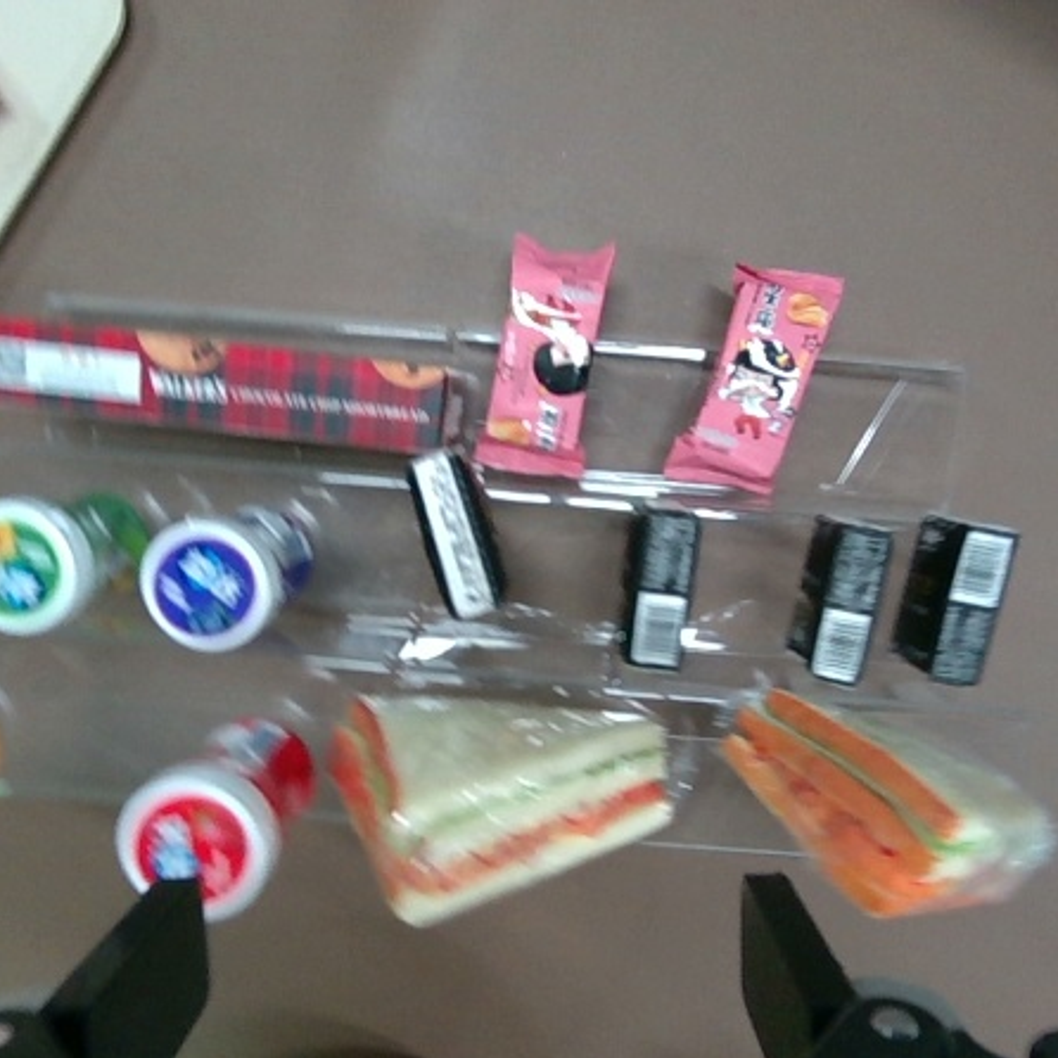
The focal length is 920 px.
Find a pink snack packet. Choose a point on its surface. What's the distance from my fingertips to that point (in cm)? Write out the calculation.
Where the fingertips would meet: pixel (482, 884), depth ≈ 15.5 cm
Pink snack packet: pixel (558, 290), depth ≈ 46.3 cm
Forward = object depth − fingertip depth = 46.3 − 15.5 = 30.8 cm
Right of the fingertips ≈ 1.9 cm
Down from the fingertips ≈ -19.5 cm
Total distance = √(forward² + right² + down²) = √(30.8² + 1.9² + (-19.5)²) = 36.5 cm
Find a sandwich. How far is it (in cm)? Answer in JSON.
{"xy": [473, 795], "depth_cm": 32.7}
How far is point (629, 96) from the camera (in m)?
0.514
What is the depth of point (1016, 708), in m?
0.559
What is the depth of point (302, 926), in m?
0.585
